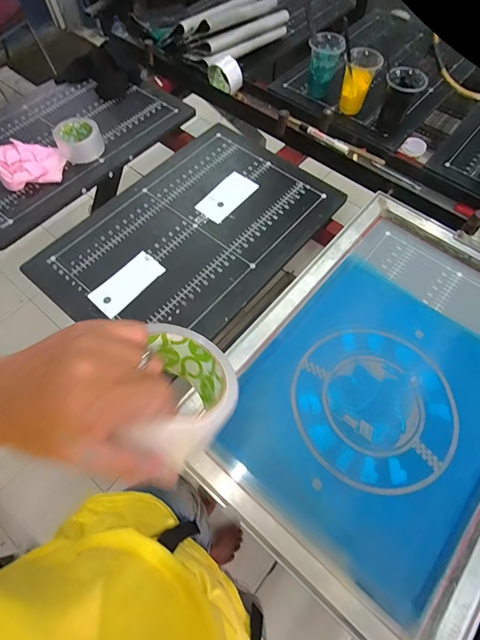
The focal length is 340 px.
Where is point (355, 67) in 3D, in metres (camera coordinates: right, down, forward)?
(0.284, -0.621, 0.835)

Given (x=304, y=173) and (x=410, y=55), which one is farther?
(x=410, y=55)

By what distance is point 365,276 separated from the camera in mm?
678

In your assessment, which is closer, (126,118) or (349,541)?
(349,541)

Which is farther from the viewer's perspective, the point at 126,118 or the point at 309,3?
the point at 309,3

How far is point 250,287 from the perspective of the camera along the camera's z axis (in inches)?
26.35

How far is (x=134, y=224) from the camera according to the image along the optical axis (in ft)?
2.416

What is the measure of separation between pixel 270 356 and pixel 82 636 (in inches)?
17.10

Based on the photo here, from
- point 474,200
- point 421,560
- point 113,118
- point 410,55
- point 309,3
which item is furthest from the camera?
point 309,3

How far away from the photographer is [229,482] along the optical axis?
1.709 feet

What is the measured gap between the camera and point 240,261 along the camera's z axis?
694mm

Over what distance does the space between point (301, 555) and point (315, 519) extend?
5.0 cm

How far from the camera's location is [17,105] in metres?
0.936

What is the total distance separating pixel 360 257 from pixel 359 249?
0.064 ft

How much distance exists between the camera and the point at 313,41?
0.870 m

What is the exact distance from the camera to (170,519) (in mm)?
503

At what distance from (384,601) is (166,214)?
757 millimetres

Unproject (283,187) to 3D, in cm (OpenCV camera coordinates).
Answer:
(10.1, -30.7, 78.5)

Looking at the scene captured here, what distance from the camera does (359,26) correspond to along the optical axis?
1115 millimetres

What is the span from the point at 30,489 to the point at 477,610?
5.052ft

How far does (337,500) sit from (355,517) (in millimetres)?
31

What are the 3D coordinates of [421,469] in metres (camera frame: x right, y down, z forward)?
(0.279, 0.228, 0.519)

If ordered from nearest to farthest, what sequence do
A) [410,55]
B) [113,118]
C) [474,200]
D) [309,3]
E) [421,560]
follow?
[421,560]
[474,200]
[113,118]
[410,55]
[309,3]
